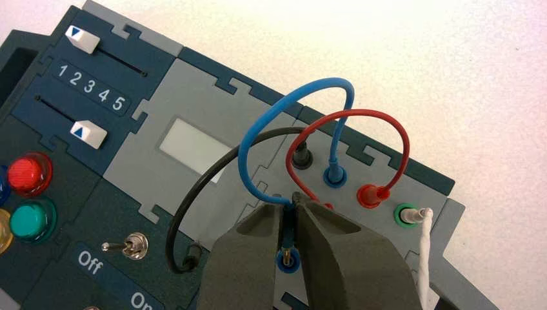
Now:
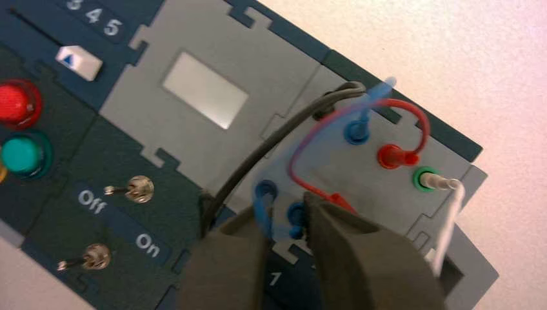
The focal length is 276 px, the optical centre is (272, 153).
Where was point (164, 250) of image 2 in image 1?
[157, 309]
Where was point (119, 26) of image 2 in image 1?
[123, 102]
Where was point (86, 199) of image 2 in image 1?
[84, 260]
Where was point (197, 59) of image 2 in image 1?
[189, 123]
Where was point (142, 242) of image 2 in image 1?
[136, 301]
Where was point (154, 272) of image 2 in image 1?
out of view
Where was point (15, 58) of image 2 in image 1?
[35, 135]
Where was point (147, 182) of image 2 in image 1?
[142, 239]
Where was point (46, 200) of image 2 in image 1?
[46, 264]
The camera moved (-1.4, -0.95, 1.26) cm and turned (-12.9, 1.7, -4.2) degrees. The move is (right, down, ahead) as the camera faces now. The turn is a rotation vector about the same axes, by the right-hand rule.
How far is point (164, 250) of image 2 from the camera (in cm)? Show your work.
Same point in image 1: (157, 309)
Lens distortion: small
Without the rotation = (157, 309) rotated by (12.9, -1.7, 4.2) degrees = (150, 228)
Shift in y = 228 - 250 = -22 px
Pixels from centre = 228 - 153 = 75 px
Depth = (focal length * move down - pixels from centre * move ahead) / shift = (276 * (-0.95) - 75 * 1.26) / (-22) = (-262.2 - 94.5) / (-22) = -356.7 / (-22) = 16.2 cm
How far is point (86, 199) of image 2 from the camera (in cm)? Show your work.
Same point in image 1: (84, 260)
Lens distortion: small
Without the rotation = (84, 260) rotated by (12.9, -1.7, 4.2) degrees = (77, 181)
Shift in y = 181 - 199 = -18 px
Pixels from centre = 181 - 153 = 28 px
Depth = (focal length * move down - pixels from centre * move ahead) / shift = (276 * (-0.95) - 28 * 1.26) / (-18) = (-262.2 - 35.28) / (-18) = -297.48 / (-18) = 16.5 cm
